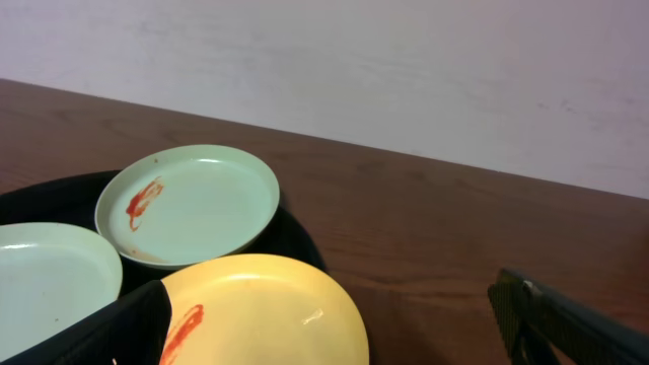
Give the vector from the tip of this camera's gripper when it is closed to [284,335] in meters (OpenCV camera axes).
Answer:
(-0.028, 0.083, 0.156)

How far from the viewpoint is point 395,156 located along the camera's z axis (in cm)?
59.7

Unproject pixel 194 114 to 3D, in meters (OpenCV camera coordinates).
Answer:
(-0.247, -0.130, 0.636)

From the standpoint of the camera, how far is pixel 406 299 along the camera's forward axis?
31.8 centimetres

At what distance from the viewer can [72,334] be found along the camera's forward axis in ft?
0.212

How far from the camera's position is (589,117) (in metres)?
0.535

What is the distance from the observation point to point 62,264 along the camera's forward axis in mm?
287

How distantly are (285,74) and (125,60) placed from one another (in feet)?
0.998

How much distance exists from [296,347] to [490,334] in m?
0.179

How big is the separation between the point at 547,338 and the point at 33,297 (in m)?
0.340

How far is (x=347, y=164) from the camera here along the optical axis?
21.36 inches

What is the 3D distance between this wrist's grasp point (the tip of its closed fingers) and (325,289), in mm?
179

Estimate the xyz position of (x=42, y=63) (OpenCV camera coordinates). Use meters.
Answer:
(-0.541, -0.228, 0.631)

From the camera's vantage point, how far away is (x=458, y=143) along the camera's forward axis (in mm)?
588

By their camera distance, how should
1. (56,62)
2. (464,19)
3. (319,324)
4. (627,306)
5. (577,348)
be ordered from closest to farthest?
(577,348) < (319,324) < (627,306) < (464,19) < (56,62)

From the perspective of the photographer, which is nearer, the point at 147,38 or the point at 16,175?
the point at 16,175

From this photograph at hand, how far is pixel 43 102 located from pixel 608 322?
0.786 metres

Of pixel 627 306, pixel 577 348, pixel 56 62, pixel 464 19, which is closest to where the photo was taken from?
pixel 577 348

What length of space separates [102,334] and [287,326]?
8.00 inches

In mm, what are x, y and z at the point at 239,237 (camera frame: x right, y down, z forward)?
(-84, 58, 338)

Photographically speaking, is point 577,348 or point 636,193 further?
point 636,193

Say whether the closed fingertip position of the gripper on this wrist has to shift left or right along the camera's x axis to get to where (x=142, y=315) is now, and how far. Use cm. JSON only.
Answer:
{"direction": "left", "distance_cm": 4.5}

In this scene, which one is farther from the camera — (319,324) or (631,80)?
(631,80)

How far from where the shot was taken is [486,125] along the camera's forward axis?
1.856 feet

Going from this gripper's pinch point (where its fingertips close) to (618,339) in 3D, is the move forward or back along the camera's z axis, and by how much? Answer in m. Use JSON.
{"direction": "back", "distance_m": 0.037}

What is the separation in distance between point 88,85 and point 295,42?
427mm

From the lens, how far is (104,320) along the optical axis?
0.070 m
